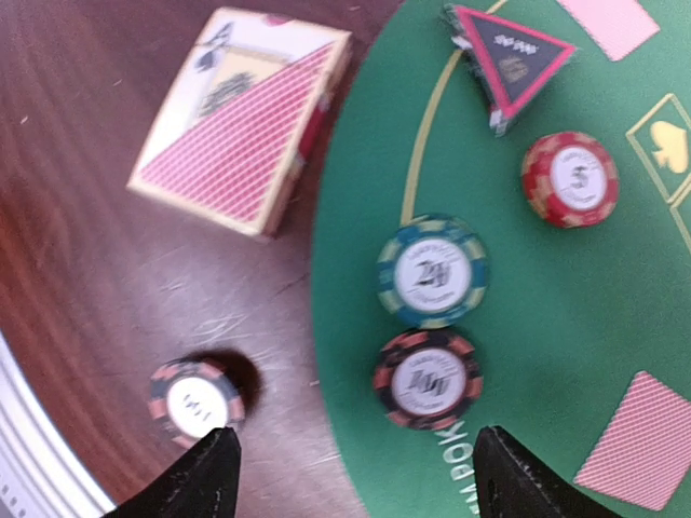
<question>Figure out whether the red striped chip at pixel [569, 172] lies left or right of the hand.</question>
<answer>Right.</answer>
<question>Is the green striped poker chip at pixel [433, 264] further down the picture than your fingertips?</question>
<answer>No.</answer>
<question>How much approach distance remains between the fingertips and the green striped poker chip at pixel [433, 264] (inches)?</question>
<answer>Around 2.3 in.</answer>
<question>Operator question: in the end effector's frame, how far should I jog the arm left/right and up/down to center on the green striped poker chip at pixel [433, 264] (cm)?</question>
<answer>Right: 2.8 cm, then up: 3.1 cm.</answer>
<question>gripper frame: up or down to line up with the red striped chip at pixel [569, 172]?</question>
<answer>Up.</answer>
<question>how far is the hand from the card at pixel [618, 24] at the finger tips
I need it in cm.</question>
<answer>Around 24.8 cm.</answer>
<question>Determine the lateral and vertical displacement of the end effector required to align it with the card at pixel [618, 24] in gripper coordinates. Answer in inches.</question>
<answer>Right: 6.0 in, then up: 6.0 in.</answer>
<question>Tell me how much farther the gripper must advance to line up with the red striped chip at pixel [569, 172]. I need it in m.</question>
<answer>Around 0.068 m.</answer>
